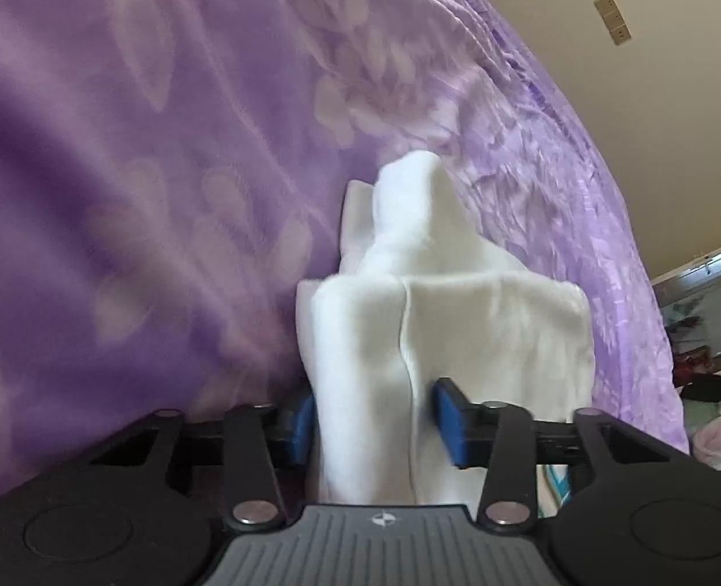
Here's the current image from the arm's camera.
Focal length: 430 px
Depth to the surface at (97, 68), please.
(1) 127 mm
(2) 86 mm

(2) 86 mm

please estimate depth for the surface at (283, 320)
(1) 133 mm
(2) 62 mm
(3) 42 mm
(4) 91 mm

(1) 133 mm

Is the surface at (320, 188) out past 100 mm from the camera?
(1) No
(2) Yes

(2) Yes

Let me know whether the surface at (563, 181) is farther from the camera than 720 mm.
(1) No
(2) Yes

(1) No

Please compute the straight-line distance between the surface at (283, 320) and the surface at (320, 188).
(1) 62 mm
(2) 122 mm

(1) 62 mm

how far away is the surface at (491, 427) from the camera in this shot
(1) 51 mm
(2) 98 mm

(2) 98 mm

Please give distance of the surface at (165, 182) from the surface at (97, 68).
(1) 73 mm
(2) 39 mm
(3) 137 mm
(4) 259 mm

(2) 39 mm

